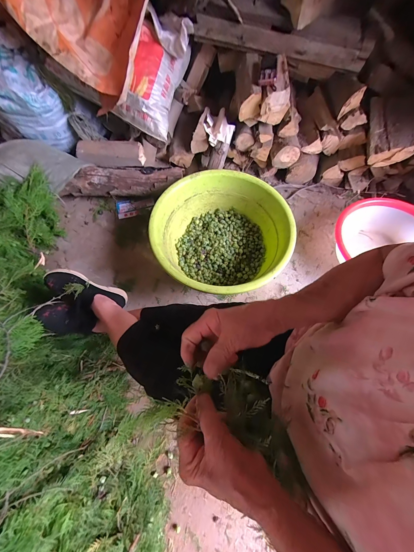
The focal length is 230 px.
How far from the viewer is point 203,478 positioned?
0.225 m

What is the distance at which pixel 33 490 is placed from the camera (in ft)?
1.746

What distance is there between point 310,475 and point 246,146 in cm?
96.8

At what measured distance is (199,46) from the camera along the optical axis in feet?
2.726

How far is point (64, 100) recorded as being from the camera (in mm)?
826

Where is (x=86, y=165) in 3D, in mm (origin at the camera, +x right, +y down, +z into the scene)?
(-473, -434, 909)

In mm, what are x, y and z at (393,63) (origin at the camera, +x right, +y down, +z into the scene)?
(533, -607, 660)

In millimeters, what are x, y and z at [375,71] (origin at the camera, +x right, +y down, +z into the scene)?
(486, -593, 668)

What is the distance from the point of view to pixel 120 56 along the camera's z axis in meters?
0.690

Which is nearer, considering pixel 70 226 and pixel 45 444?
pixel 45 444

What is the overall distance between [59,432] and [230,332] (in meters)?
0.639

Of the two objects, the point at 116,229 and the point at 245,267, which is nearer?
the point at 245,267

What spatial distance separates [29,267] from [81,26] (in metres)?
0.713

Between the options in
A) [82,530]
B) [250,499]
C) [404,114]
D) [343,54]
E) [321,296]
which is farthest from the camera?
[404,114]

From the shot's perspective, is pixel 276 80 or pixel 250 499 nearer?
pixel 250 499

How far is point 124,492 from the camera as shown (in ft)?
1.929

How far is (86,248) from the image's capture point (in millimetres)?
916

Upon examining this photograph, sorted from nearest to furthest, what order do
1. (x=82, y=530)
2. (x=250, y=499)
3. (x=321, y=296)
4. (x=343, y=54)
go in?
(x=250, y=499)
(x=321, y=296)
(x=82, y=530)
(x=343, y=54)

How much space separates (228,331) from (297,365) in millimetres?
148

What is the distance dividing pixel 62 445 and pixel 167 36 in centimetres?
120.1

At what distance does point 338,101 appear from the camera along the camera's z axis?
2.932 feet

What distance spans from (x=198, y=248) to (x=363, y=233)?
0.648m

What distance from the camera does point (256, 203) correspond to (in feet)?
2.765
